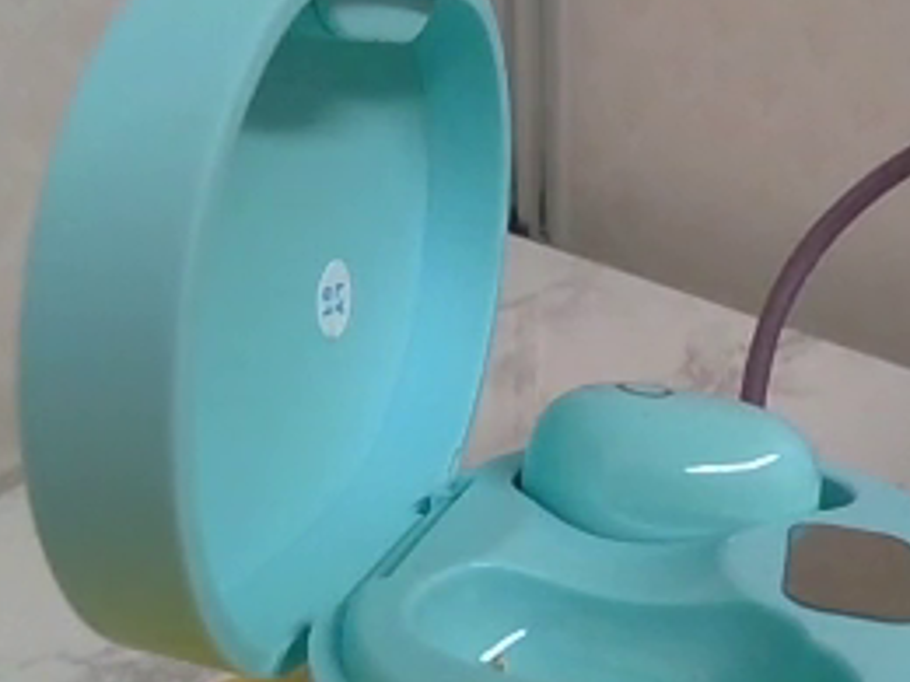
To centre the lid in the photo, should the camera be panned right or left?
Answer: Left
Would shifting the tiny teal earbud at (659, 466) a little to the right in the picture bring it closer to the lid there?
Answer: No
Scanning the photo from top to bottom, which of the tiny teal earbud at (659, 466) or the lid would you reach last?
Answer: The tiny teal earbud
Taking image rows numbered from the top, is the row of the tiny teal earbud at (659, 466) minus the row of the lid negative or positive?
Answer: Positive
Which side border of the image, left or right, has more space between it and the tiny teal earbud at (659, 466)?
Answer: Left
